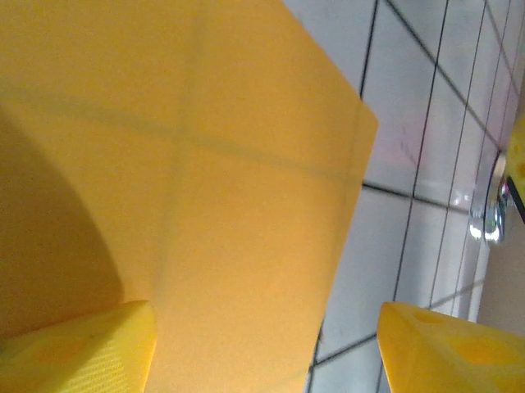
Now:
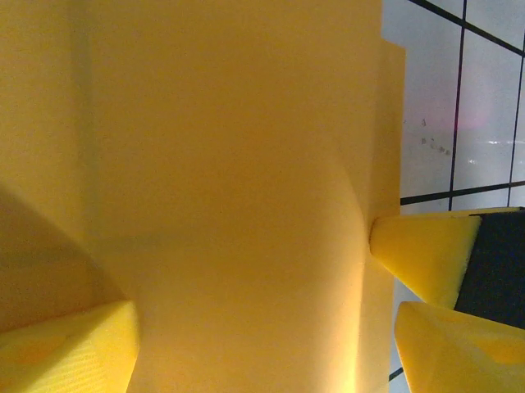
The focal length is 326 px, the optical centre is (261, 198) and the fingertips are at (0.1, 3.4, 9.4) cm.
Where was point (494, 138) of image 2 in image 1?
[442, 173]
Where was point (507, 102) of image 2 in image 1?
[453, 142]
